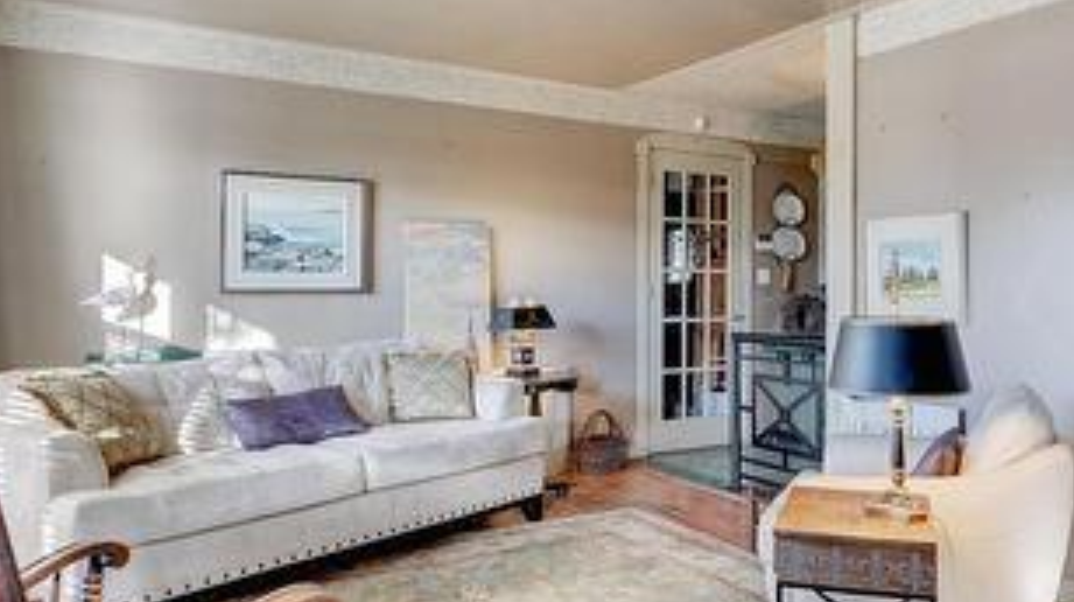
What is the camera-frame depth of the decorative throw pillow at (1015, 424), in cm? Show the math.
Edge pixels: (963, 457), (1053, 417)
Physical size across the line of sight ≈ 32.4 cm
Size in the image = sqrt((1053 - 963)^2 + (457 - 417)^2) = 98 px
Focal length ≈ 870 px
Depth = focal length * physical size / size in the image = 870 * 32.4 / 98 = 287.6 cm
